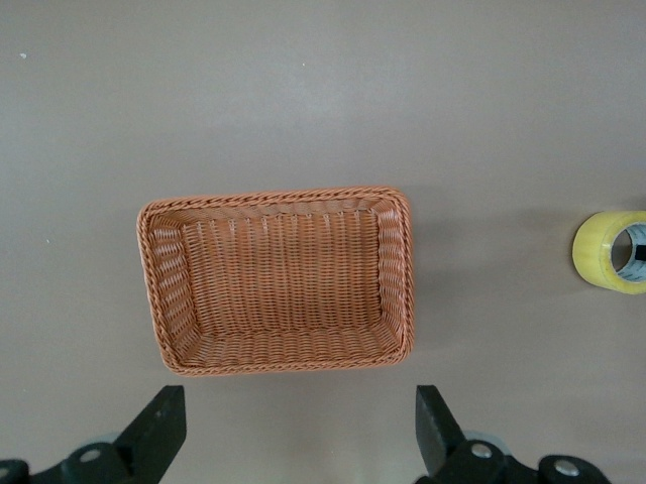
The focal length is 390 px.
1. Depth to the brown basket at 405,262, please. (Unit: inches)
That's 19.6 inches.
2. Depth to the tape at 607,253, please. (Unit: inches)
That's 20.2 inches.
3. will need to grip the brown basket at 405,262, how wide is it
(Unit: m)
Roughly 0.237 metres.
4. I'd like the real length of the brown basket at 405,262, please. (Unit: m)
Best guess, 0.341 metres.
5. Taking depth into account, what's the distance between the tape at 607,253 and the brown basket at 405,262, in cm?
Roughly 27.1 centimetres in a straight line.
